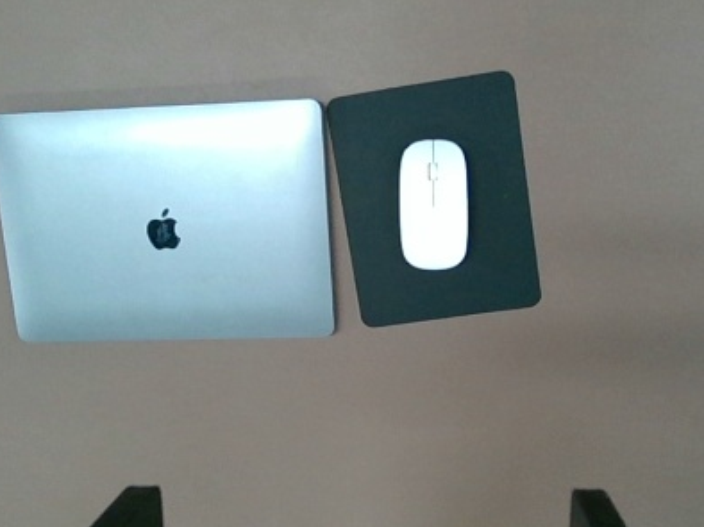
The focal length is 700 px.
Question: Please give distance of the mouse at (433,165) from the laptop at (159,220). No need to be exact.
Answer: 25 cm

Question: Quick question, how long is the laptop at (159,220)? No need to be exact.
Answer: 31 cm

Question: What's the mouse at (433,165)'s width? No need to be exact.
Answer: 6 cm

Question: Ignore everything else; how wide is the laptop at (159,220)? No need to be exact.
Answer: 21 cm

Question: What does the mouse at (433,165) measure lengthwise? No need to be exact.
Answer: 11 cm

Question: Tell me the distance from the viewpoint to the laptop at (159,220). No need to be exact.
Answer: 63 cm

